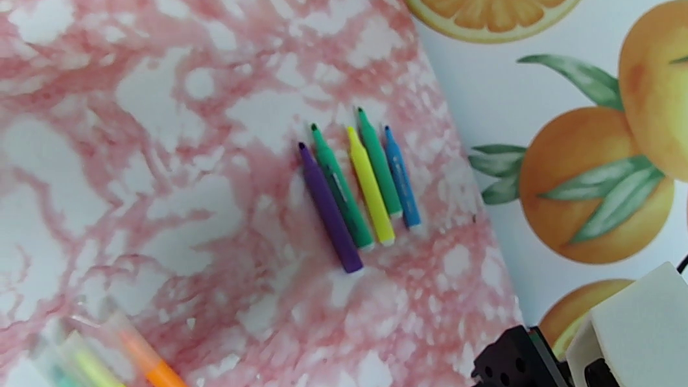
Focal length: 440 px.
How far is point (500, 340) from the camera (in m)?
0.179
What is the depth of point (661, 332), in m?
0.093
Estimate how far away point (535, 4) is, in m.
0.643
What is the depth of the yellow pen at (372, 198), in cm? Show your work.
True size ~ 12.1 cm
Opposite edges: (349, 126), (388, 244)
Size in pixels = sqrt((388 - 349)**2 + (244 - 126)**2) = 124 px
Distance from the camera = focal length * true size / size in pixels = 440 * 12.1 / 124 = 42.9 cm
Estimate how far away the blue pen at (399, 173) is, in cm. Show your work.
True size ~ 11.5 cm
Opposite edges: (386, 126), (414, 226)
Size in pixels = sqrt((414 - 386)**2 + (226 - 126)**2) = 104 px
Distance from the camera = focal length * true size / size in pixels = 440 * 11.5 / 104 = 48.7 cm
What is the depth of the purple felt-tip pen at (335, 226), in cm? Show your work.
True size ~ 11.6 cm
Opposite edges: (299, 144), (355, 271)
Size in pixels = sqrt((355 - 299)**2 + (271 - 144)**2) = 139 px
Distance from the camera = focal length * true size / size in pixels = 440 * 11.6 / 139 = 36.7 cm
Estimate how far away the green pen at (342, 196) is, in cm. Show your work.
True size ~ 12.0 cm
Opposite edges: (310, 125), (367, 249)
Size in pixels = sqrt((367 - 310)**2 + (249 - 125)**2) = 136 px
Distance from the camera = focal length * true size / size in pixels = 440 * 12.0 / 136 = 38.8 cm
